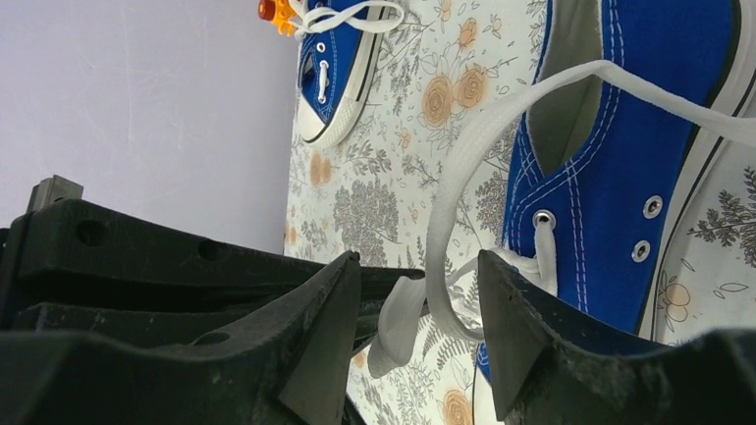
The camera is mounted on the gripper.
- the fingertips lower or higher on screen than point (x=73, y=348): Higher.
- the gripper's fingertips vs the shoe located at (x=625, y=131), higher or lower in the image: Lower.
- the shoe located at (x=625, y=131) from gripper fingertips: 0.082 m.
